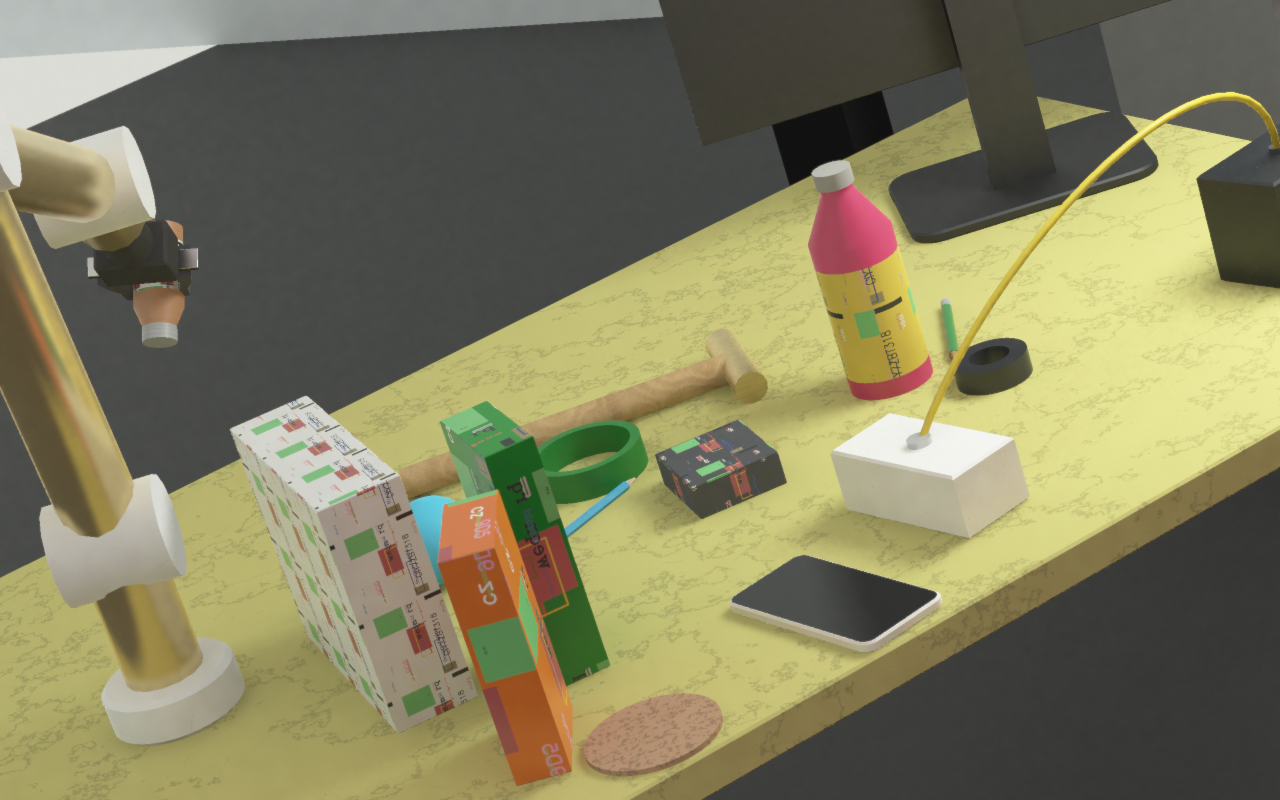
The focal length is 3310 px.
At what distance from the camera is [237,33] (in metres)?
6.907

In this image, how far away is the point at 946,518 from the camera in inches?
90.61

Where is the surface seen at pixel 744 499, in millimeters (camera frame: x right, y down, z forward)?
(77, 74, 2458)

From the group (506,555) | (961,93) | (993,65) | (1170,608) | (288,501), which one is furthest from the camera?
(961,93)

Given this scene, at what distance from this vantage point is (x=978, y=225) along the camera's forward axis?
2.814m

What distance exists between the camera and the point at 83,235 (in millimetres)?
2597

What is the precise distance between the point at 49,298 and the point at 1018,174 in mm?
955

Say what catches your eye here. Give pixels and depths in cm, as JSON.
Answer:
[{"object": "hammer", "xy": [624, 404], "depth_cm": 264.8}, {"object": "monitor", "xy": [896, 45], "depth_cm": 283.4}]

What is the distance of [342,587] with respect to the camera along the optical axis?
224.1cm

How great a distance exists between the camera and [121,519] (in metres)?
2.325

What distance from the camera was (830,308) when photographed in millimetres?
2542

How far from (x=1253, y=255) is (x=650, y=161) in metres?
2.954

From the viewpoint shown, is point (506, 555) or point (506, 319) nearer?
point (506, 555)

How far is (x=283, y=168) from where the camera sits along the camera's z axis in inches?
236.41

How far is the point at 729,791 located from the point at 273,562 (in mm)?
989

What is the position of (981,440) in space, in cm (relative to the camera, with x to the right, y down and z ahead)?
(23.8, 2.8, 231.4)

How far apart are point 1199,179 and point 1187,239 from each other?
0.454 feet

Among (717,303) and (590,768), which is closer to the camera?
(590,768)
